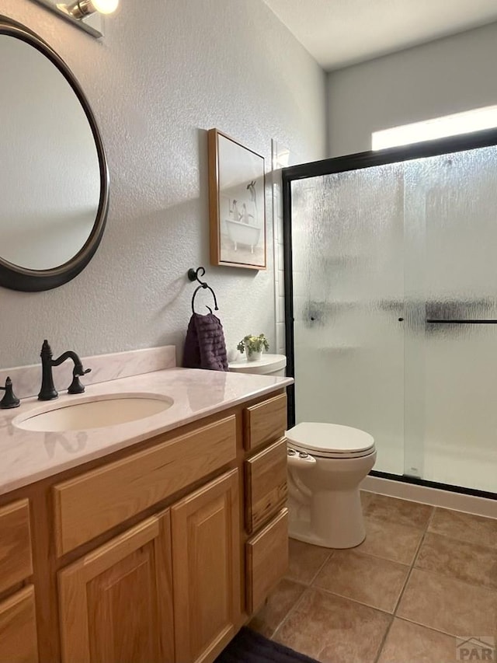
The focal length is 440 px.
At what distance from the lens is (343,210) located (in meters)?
2.57

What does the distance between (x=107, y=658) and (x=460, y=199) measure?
7.74 feet

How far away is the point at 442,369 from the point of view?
7.79 feet

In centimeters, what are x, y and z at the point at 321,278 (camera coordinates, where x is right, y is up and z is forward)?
(45, 32, 265)

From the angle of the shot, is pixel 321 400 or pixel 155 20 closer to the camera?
pixel 155 20

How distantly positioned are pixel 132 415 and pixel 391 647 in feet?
3.48

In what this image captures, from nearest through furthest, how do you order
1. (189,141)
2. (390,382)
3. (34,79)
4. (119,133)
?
(34,79) < (119,133) < (189,141) < (390,382)

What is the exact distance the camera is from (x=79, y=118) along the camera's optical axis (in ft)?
4.50

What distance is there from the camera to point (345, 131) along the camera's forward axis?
124 inches

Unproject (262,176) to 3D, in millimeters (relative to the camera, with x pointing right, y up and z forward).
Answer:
(78, 844, 2381)

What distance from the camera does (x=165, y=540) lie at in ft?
3.21

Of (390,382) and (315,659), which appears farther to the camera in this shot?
(390,382)

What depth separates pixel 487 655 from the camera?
1298 mm

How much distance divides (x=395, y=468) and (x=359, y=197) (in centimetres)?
155

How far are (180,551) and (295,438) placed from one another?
1.00m

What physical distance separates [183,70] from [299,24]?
3.91 feet

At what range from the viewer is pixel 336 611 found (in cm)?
150

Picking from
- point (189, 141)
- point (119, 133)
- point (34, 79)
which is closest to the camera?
point (34, 79)

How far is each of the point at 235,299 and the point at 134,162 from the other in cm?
83

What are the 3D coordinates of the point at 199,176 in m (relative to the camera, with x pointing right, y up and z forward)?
(-0.21, 0.68, 1.92)

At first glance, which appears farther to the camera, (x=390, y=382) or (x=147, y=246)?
(x=390, y=382)

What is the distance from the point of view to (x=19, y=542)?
0.69m

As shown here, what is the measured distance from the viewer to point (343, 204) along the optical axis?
2.56m
